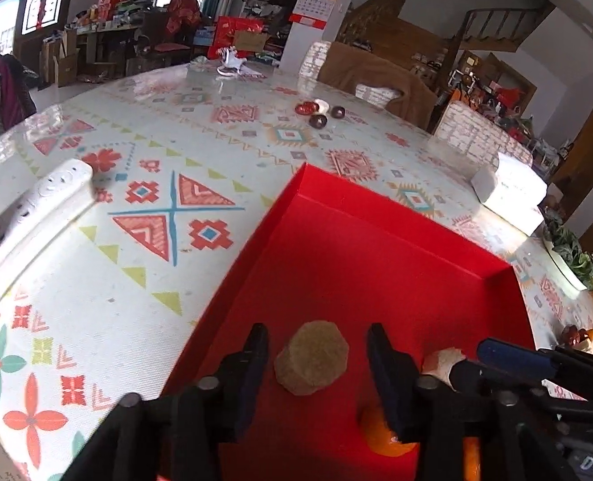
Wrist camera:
Q: I'd like to know which is nearer the camera: the surface at <301, 54> or the surface at <478, 160>. Reply in plain English.
A: The surface at <478, 160> sits closer.
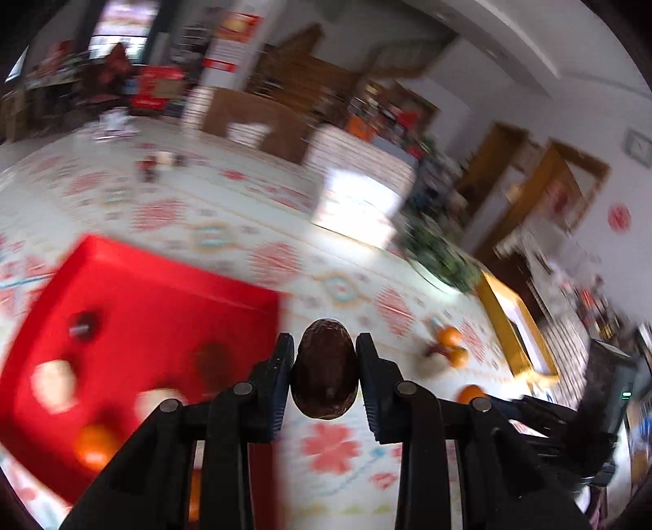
Q: I'd like to know which is nearer the camera: the surface at <175, 162> or the surface at <261, 433>. Reply in plain English.
A: The surface at <261, 433> sits closer.
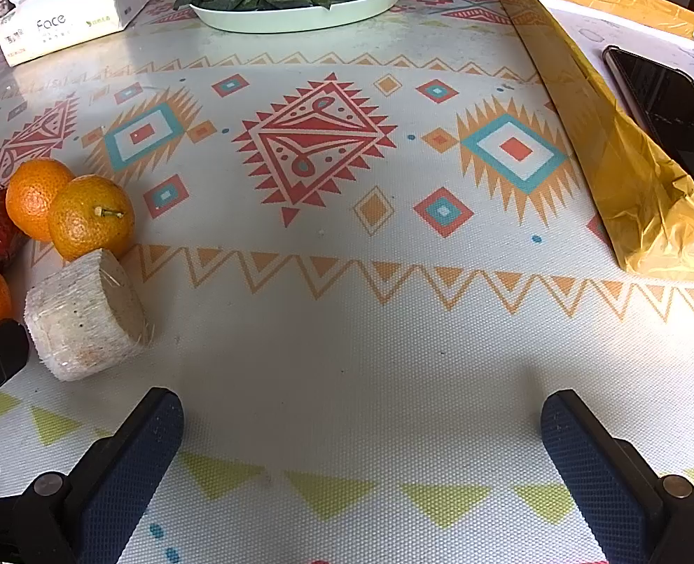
Q: I'd like to know which is nearer the camera: the surface at <202, 238> or the surface at <311, 327>. Reply in plain English.
A: The surface at <311, 327> sits closer.
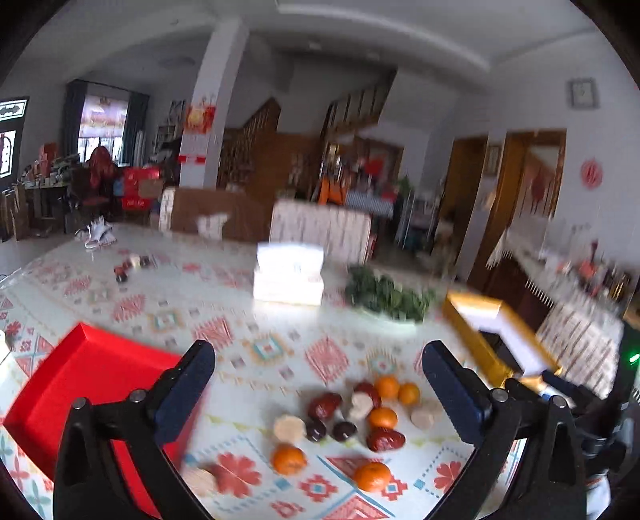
Q: I'd like to know which is nearer the camera: the surface at <526, 200> or the surface at <333, 254>. Reply in plain English.
A: The surface at <333, 254> sits closer.
